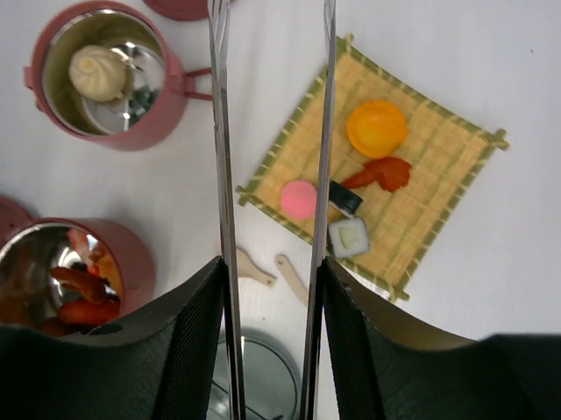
The lateral shift required before the jaws line up with the pink disc is 26 mm to the right.
The gripper's remaining advance to be level with the orange round is 226 mm.
The along-axis distance from the fingertips to the pink disc works out to 186 mm.
